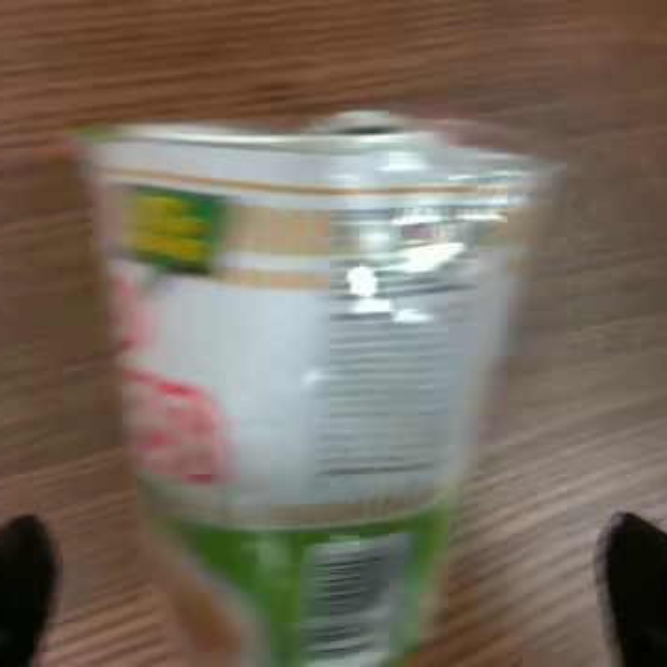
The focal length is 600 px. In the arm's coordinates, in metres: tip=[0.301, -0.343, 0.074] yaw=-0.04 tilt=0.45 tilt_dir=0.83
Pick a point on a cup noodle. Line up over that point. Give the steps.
Cup noodle: at (291, 371)
Where the gripper would land: (310, 524)
Gap right in the picture ≈ -0.004 m
Gap up in the picture ≈ 0.029 m
Picture right, in the arm's axes = (cos(yaw), sin(yaw)) = (cos(-0.04), sin(-0.04)) = (0.999, -0.040)
Picture up, in the arm's axes = (-sin(yaw), cos(yaw)) = (0.040, 0.999)
Move = gap right × picture right + gap up × picture up = -0.004 × (0.999, -0.040) + 0.029 × (0.040, 0.999) = (-0.003, 0.029) m
Target = tip + move = (0.301, -0.343) + (-0.003, 0.029) = (0.298, -0.314) m
Length of the move = √((-0.003)² + 0.029²) = 0.029 m
Already lined up (within 0.02 m)? 0.029 ≥ 0.02, so no
